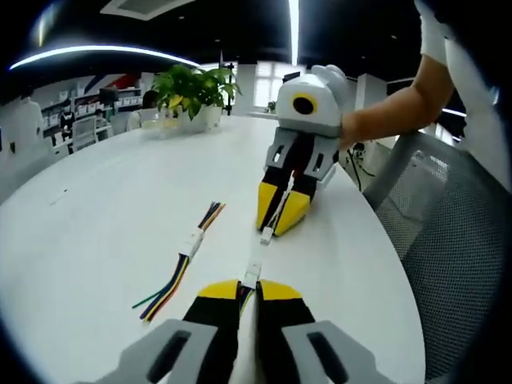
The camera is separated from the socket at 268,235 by 0.170 meters.
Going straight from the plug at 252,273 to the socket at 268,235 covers 0.049 meters.
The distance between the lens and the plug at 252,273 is 0.129 meters.
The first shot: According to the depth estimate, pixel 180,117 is 0.592 meters from the camera.
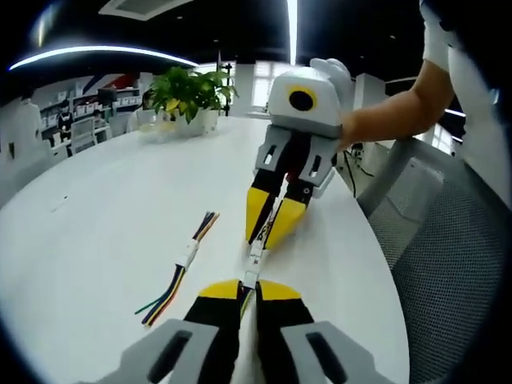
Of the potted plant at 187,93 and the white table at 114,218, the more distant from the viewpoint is the potted plant.
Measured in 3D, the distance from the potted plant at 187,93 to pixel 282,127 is 0.568 meters.
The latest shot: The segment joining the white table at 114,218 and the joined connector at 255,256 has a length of 0.214 meters.
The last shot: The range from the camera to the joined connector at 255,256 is 0.141 meters.
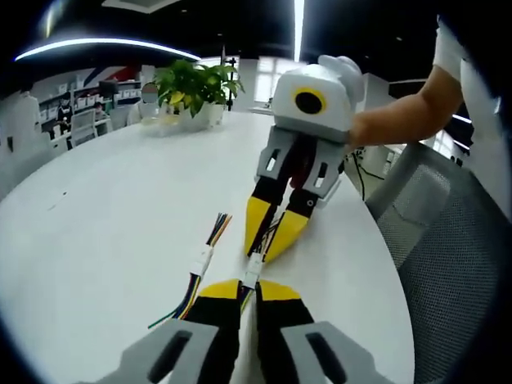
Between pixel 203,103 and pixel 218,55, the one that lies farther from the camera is pixel 218,55.
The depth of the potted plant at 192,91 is 0.539 meters.
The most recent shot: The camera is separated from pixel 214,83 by 0.554 meters.
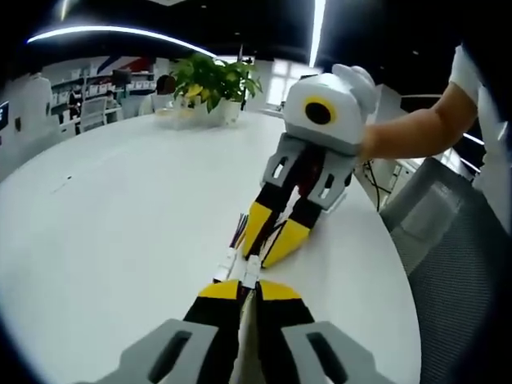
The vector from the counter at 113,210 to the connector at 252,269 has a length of 0.188 meters.
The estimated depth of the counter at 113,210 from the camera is 0.165 meters.
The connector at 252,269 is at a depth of 0.132 meters.
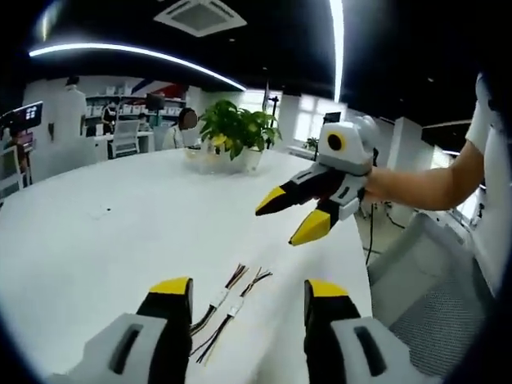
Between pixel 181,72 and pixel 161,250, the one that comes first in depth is pixel 161,250.
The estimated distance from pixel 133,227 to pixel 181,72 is 6.253 meters.
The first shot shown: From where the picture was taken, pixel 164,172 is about 0.305 meters away.
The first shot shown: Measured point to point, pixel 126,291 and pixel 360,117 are 0.390 meters apart.
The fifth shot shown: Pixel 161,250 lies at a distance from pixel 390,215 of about 3.984 meters.
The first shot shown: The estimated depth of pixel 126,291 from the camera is 0.094 meters.
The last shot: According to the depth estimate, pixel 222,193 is 0.541 meters from the camera.
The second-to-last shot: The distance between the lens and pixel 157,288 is 0.106 meters.
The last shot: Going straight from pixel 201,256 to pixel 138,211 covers 0.217 meters.
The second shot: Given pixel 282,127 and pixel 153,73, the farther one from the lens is pixel 153,73.
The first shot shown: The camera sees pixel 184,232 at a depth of 0.169 meters.
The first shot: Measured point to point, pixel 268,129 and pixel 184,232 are 0.887 meters apart.
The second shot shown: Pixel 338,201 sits 0.299 meters from the camera.
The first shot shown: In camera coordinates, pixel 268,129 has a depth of 0.944 meters.
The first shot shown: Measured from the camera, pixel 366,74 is 3.174 meters away.
